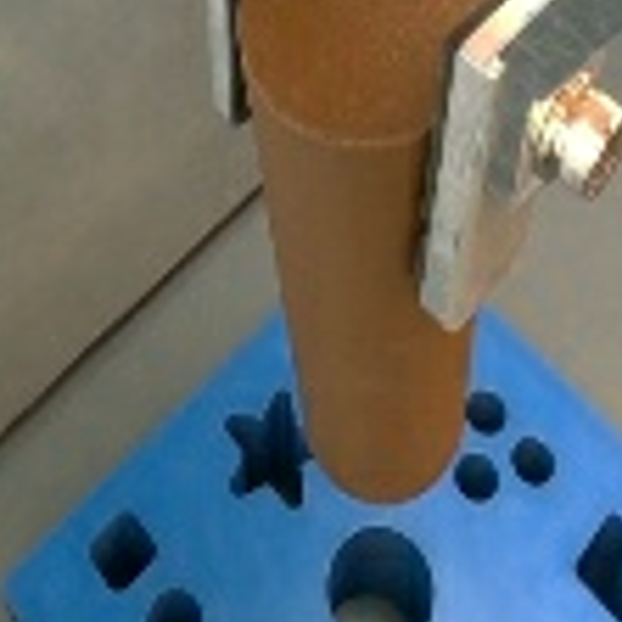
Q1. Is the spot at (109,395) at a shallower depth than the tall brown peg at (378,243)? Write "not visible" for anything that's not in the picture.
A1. nope

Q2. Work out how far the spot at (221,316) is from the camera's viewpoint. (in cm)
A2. 47.6 centimeters

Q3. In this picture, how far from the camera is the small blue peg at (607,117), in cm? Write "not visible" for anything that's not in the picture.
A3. not visible

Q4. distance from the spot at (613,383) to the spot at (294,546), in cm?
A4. 20.3 centimeters

